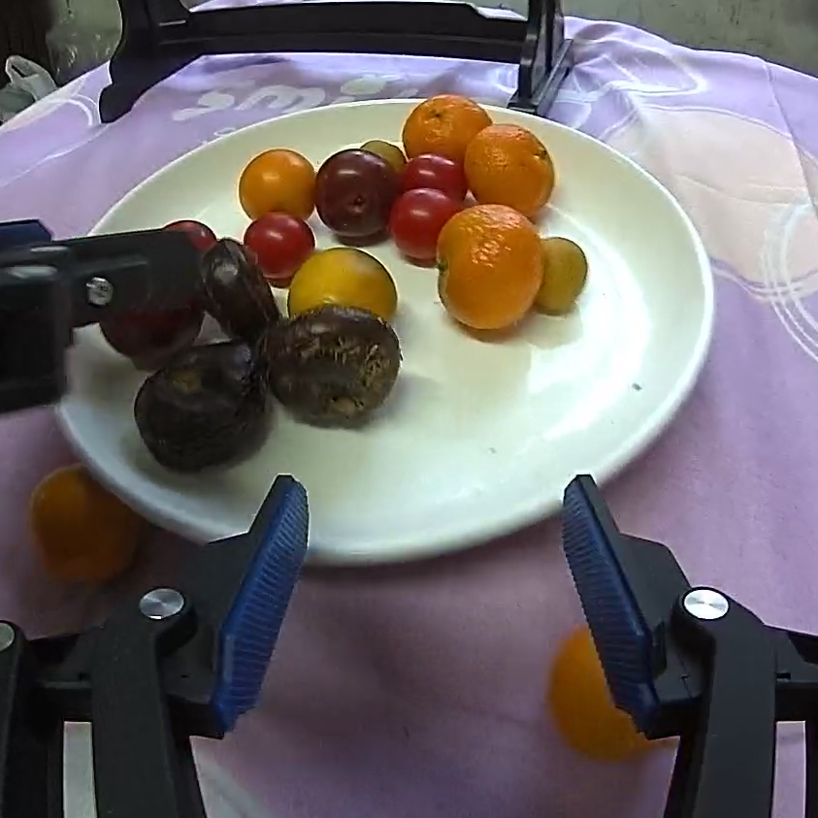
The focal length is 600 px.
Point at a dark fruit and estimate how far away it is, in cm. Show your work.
Pixel: (334, 362)
Edges: (265, 366), (399, 366)
Apparent size = 399 − 265 = 134 px
True size ≈ 4.2 cm
Depth = focal length × true size / apparent size = 600 × 4.2 / 134 = 18.8 cm
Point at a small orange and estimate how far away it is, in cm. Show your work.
Pixel: (490, 261)
Edges: (490, 205), (490, 329)
Apparent size = 329 − 205 = 124 px
True size ≈ 4.3 cm
Depth = focal length × true size / apparent size = 600 × 4.3 / 124 = 20.8 cm
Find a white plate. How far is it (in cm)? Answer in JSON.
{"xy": [479, 441], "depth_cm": 18.6}
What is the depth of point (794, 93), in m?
0.352
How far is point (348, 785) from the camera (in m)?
0.119
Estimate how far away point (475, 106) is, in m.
0.274
